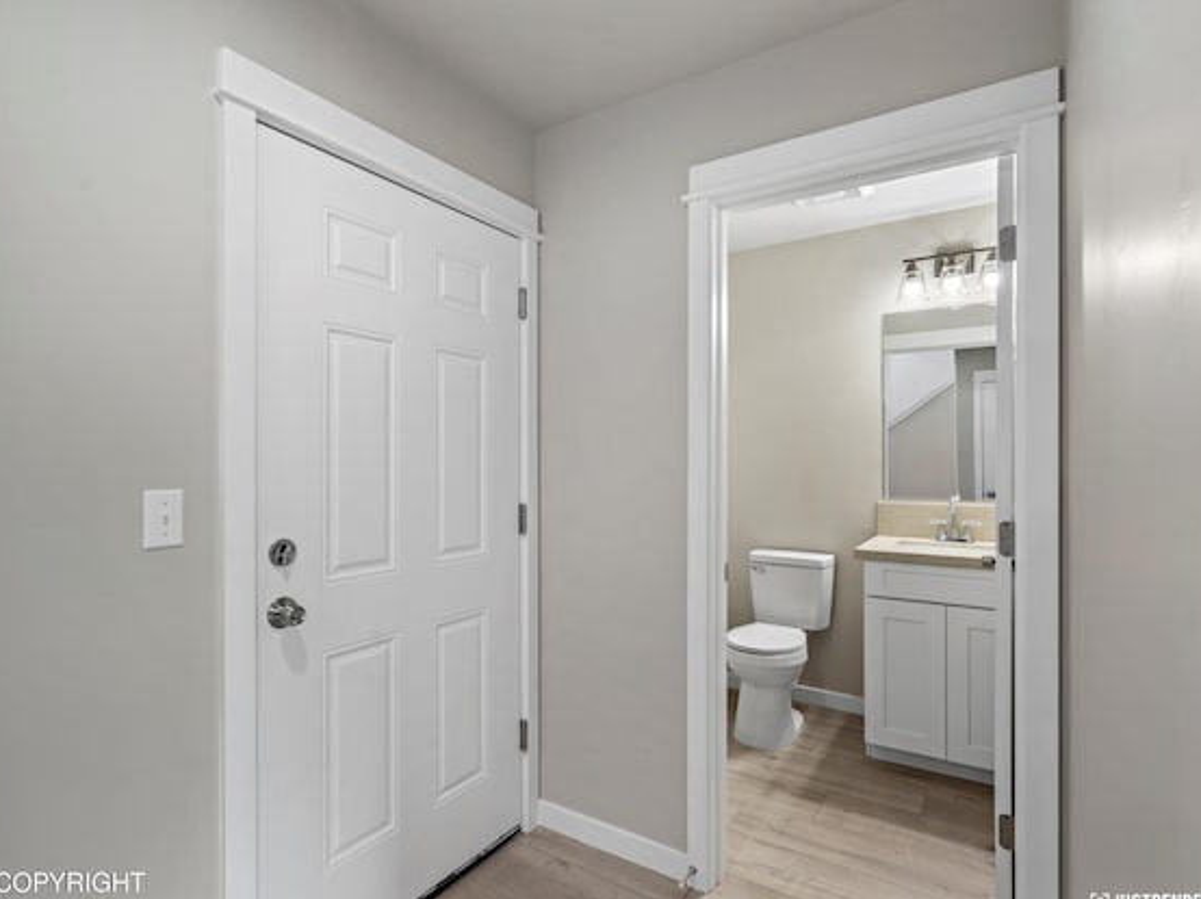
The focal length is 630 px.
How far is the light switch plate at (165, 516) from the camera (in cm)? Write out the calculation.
Opposite edges: (162, 488), (162, 549)
Actual span ~ 12.3 cm
Span in the image = 549 - 488 = 61 px
Distance = focal length * actual span / span in the image = 630 * 12.3 / 61 = 127.0 cm
